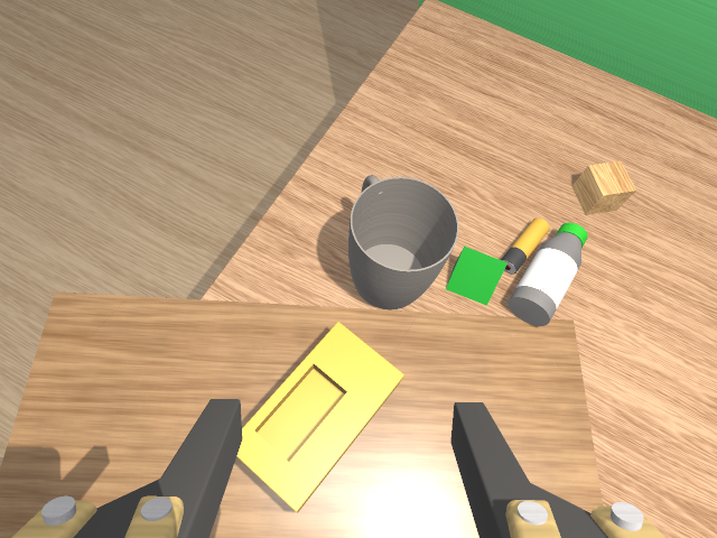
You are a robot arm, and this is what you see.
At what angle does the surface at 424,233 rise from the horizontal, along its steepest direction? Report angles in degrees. 84 deg
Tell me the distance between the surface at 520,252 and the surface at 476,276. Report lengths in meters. 0.058 m
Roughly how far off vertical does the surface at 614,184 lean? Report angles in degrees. 90 deg
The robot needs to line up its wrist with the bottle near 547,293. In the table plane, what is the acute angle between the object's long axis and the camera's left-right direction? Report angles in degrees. 55 deg
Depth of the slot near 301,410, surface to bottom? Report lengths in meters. 0.016 m
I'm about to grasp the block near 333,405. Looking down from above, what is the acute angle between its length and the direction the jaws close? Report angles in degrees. 51 deg
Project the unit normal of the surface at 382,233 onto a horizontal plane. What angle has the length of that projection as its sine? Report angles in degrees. 81 deg
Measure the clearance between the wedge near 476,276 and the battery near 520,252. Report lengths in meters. 0.014 m
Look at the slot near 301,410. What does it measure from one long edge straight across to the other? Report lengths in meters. 0.039 m
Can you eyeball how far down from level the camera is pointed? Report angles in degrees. 64 deg
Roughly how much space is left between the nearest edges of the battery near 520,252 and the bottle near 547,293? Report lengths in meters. 0.005 m
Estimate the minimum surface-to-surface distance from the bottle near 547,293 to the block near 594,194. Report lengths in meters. 0.048 m
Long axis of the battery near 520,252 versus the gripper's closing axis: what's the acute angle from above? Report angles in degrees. 50 deg
